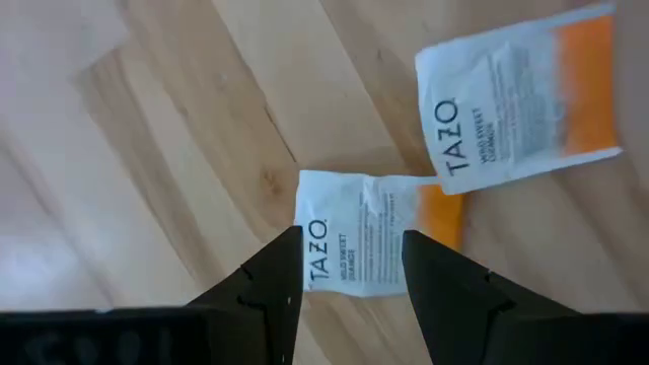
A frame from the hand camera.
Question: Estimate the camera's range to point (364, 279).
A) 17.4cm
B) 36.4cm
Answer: A

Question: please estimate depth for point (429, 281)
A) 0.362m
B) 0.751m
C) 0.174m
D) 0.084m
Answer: D

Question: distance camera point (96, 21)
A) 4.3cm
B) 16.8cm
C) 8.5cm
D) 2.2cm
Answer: B

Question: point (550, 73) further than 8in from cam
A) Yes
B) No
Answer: B

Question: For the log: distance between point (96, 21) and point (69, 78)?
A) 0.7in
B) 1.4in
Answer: B

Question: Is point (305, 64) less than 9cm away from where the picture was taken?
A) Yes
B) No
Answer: B

